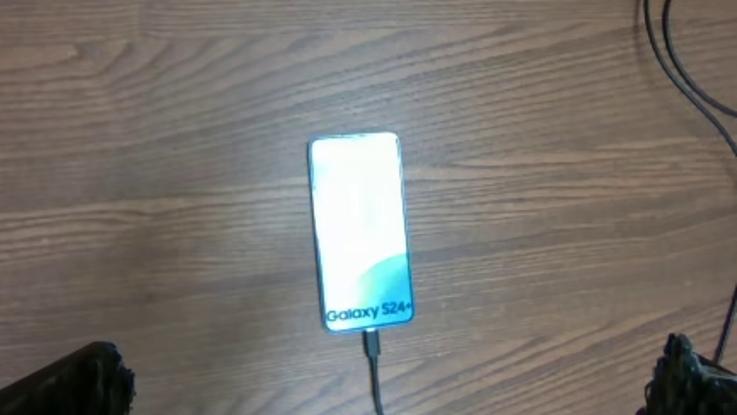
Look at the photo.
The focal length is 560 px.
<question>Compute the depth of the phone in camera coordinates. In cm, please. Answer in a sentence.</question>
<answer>In this image, the depth of the phone is roughly 45.6 cm.</answer>
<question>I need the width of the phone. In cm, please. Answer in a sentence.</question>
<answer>A grasp on the phone requires a jaw opening of about 7.3 cm.</answer>
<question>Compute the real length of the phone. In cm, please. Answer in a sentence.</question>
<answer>The physical length of the phone comes to roughly 15.5 cm.</answer>
